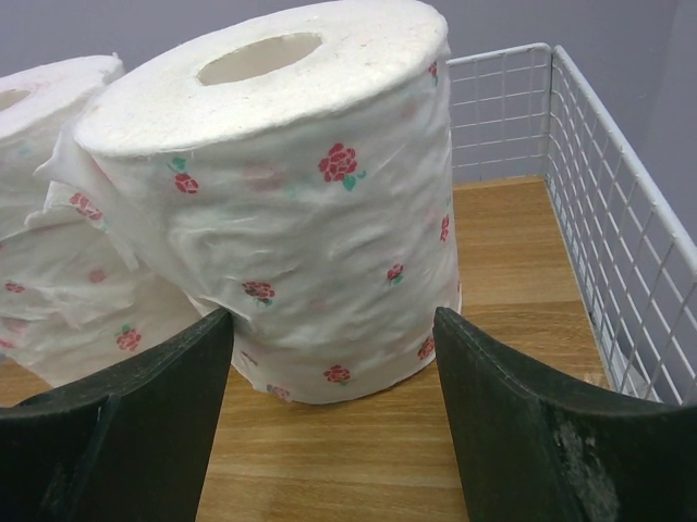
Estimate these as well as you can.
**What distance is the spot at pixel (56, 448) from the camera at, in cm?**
6.0

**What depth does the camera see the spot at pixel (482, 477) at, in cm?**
9.8

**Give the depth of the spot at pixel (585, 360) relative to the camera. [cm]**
15.5

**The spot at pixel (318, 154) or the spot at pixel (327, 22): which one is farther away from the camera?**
spot at pixel (327, 22)

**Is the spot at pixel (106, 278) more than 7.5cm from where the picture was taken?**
yes

